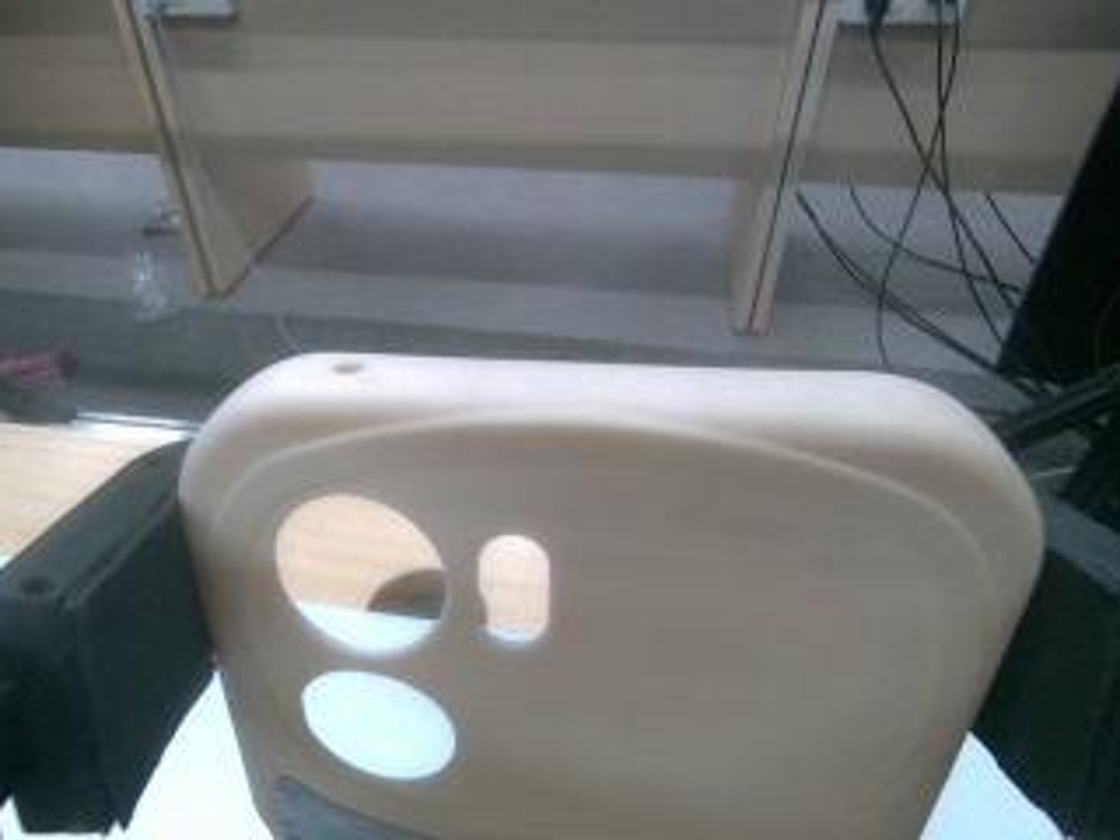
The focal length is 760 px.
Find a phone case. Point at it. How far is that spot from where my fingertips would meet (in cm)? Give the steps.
Where the fingertips would meet: pixel (542, 465), depth ≈ 11.2 cm
Phone case: pixel (617, 579), depth ≈ 7.2 cm
Forward = object depth - fingertip depth = 7.2 - 11.2 = -4.0 cm
Right of the fingertips ≈ 0.4 cm
Down from the fingertips ≈ 0.8 cm
Distance = √(forward² + right² + down²) = √((-4.0)² + 0.4² + 0.8²) = 4.1 cm
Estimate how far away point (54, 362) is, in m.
1.524
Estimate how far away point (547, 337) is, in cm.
161.1
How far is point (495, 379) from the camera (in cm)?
7.1
